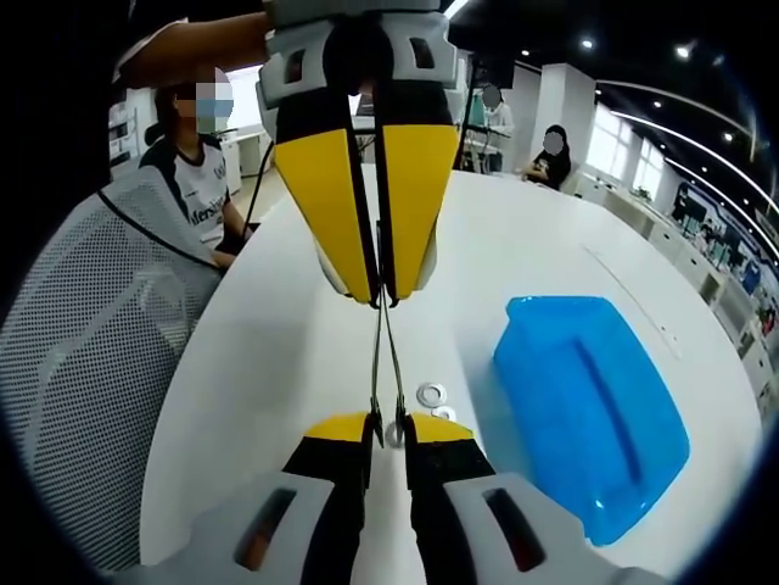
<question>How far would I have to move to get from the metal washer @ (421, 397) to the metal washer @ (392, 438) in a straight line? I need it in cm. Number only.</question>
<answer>3.4</answer>
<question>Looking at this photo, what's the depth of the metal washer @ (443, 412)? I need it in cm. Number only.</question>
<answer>15.2</answer>
